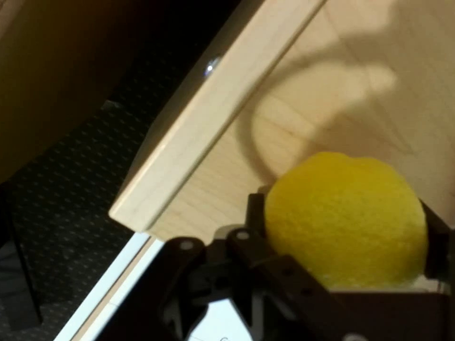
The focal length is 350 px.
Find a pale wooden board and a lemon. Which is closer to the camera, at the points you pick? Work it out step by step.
Pale wooden board: pixel (397, 83), depth ~ 15.7 cm
Lemon: pixel (347, 220), depth ~ 12.5 cm
Comparison: 12.5 < 15.7
Closer: lemon
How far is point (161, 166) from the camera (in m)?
0.153
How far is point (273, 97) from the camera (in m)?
0.151
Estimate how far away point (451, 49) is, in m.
0.156
